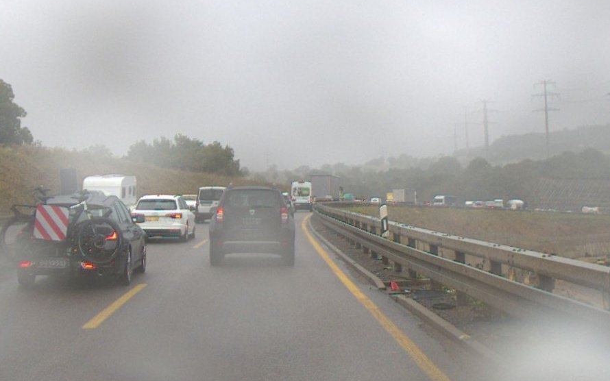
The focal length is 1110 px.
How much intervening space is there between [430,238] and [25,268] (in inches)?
235

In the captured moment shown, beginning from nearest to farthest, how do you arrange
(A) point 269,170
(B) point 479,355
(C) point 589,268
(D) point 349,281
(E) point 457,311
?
(C) point 589,268
(B) point 479,355
(E) point 457,311
(D) point 349,281
(A) point 269,170

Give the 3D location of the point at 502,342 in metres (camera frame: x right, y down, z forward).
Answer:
(1.89, 1.40, 10.72)

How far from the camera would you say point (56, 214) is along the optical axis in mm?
16228

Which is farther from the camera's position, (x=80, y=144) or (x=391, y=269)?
(x=391, y=269)

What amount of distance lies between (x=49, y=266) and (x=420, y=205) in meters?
7.14

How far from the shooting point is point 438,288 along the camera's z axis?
53.2 feet

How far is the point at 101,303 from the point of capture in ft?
53.5

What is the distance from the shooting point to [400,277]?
63.1ft

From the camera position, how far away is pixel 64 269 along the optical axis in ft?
53.2

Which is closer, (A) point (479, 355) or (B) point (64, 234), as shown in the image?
(A) point (479, 355)

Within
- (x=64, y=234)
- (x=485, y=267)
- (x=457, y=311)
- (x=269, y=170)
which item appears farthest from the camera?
(x=269, y=170)

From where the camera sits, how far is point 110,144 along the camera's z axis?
16417 mm

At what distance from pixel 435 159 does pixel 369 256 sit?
5283 millimetres

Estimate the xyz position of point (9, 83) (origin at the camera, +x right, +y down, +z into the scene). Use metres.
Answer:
(-4.31, -1.49, 16.01)

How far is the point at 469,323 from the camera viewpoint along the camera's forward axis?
1227cm

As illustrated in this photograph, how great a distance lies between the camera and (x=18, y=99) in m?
16.1

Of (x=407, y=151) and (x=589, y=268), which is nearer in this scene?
(x=589, y=268)

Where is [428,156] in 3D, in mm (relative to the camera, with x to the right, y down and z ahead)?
(2213, -580, 20039)

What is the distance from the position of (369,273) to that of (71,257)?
5.95m

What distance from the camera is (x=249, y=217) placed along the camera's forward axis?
73.0ft

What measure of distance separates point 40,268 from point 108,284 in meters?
1.02

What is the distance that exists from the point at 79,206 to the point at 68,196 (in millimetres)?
2051
